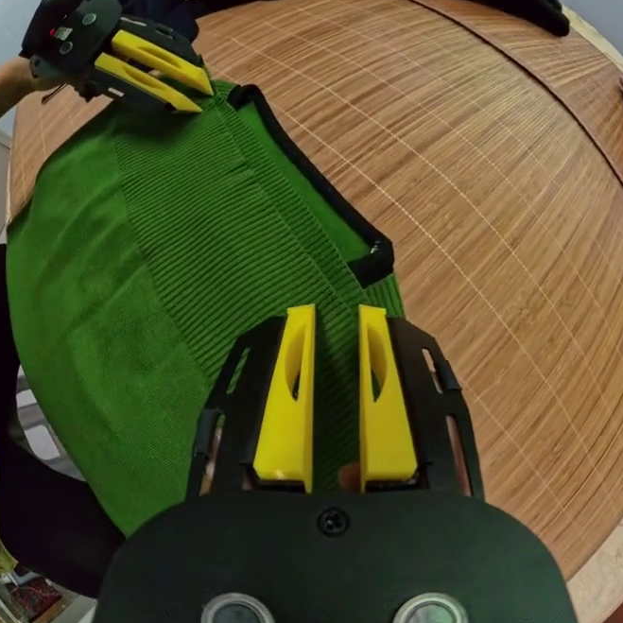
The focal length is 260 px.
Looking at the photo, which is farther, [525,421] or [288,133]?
[288,133]

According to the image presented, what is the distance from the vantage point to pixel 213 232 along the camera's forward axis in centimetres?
20.4

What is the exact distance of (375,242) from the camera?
19.3 cm

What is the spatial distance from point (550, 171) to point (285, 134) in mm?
289

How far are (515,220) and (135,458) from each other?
40.7 cm

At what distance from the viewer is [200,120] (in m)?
0.218

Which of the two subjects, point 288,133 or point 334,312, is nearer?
point 334,312

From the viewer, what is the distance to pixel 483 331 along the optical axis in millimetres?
189

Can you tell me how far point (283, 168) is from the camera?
0.218m

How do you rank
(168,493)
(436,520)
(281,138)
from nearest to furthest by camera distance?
(436,520), (168,493), (281,138)

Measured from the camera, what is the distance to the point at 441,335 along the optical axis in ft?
0.629

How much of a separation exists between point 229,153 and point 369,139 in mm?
131

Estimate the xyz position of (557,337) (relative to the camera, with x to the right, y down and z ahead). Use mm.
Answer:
(233, 22, 180)

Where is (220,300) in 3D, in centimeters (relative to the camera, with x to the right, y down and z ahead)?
(-7.0, -0.9, 19.7)

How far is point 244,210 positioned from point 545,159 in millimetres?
329

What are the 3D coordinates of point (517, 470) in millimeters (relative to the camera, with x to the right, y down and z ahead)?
(195, 153, 173)

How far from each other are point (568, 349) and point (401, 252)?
7.84 inches

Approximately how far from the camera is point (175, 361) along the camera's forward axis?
19.2 centimetres

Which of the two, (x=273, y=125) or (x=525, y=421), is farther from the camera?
(x=273, y=125)

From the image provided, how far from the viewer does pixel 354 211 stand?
20.4 centimetres

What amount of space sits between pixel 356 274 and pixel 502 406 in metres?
0.173

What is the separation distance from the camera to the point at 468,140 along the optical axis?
20.3 centimetres

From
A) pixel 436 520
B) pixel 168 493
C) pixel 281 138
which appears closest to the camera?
pixel 436 520
